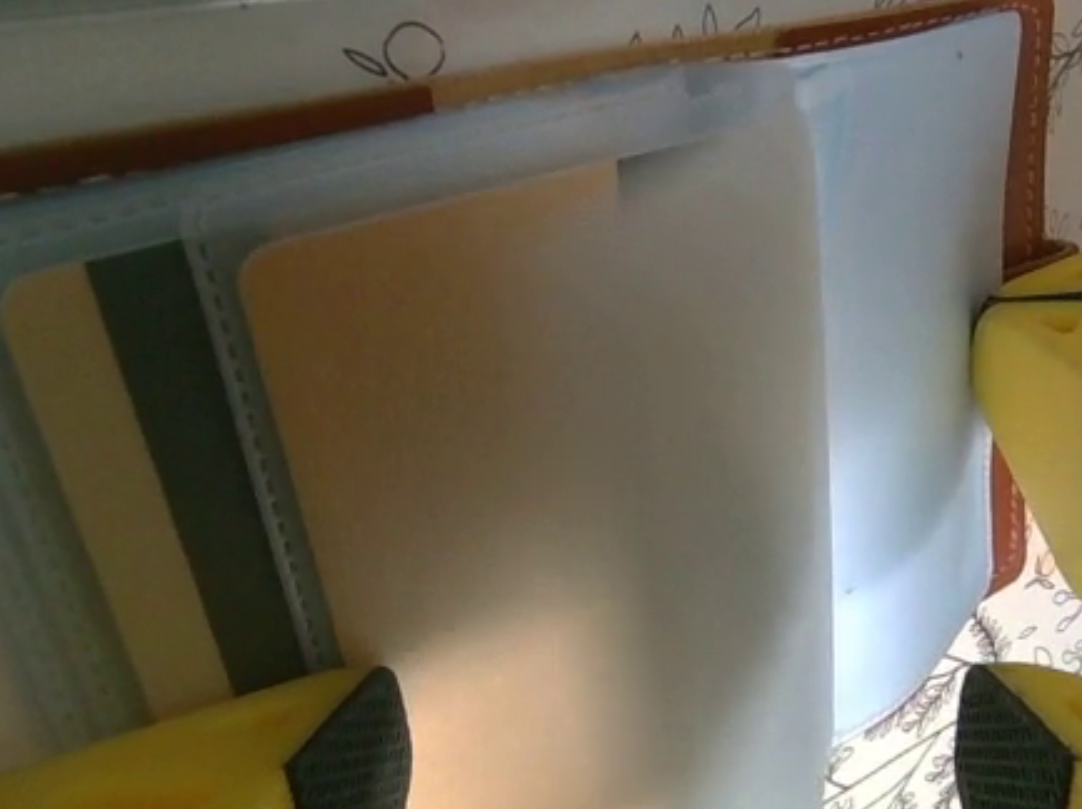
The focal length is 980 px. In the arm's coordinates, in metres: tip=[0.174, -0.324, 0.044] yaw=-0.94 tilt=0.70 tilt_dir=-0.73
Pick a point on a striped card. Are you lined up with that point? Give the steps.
Striped card: at (121, 478)
Spot straight below the gripper: (577, 630)
Offset right in the image ≈ -0.040 m
Offset up in the image ≈ 0.030 m
Image right, in the arm's axes = (cos(yaw), sin(yaw)) = (cos(-0.94), sin(-0.94)) = (0.590, -0.808)
Image up, in the arm's axes = (-sin(yaw), cos(yaw)) = (0.808, 0.590)
Move = offset right · image right + offset up · image up = -0.040 · (0.590, -0.808) + 0.030 · (0.808, 0.590) = (0.001, 0.050) m
Target = tip + move = (0.174, -0.324) + (0.001, 0.050) = (0.175, -0.274) m
Length of the move = √(0.001² + 0.050²) = 0.050 m
Lined up (within 0.02 m)? 0.050 ≥ 0.02, so no
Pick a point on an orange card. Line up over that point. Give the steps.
Orange card: at (478, 580)
Spot straight below the gripper: (577, 630)
Offset right in the image ≈ -0.011 m
Offset up in the image ≈ 0.010 m
Image right, in the arm's axes = (cos(yaw), sin(yaw)) = (cos(-0.94), sin(-0.94)) = (0.590, -0.808)
Image up, in the arm's axes = (-sin(yaw), cos(yaw)) = (0.808, 0.590)
Move = offset right · image right + offset up · image up = -0.011 · (0.590, -0.808) + 0.010 · (0.808, 0.590) = (0.002, 0.015) m
Target = tip + move = (0.174, -0.324) + (0.002, 0.015) = (0.176, -0.309) m
Length of the move = √(0.002² + 0.015²) = 0.015 m
Lined up already (within 0.02 m)? 0.015 < 0.02, so yes
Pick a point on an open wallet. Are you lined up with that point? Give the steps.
Open wallet: at (918, 203)
Spot straight below the gripper: (577, 630)
Offset right in the image ≈ 0.056 m
Offset up in the image ≈ 0.041 m
Image right, in the arm's axes = (cos(yaw), sin(yaw)) = (cos(-0.94), sin(-0.94)) = (0.590, -0.808)
Image up, in the arm's axes = (-sin(yaw), cos(yaw)) = (0.808, 0.590)
Move = offset right · image right + offset up · image up = 0.056 · (0.590, -0.808) + 0.041 · (0.808, 0.590) = (0.066, -0.021) m
Target = tip + move = (0.174, -0.324) + (0.066, -0.021) = (0.240, -0.345) m
Length of the move = √(0.066² + (-0.021)²) = 0.069 m
Lined up (within 0.02 m)? 0.069 ≥ 0.02, so no
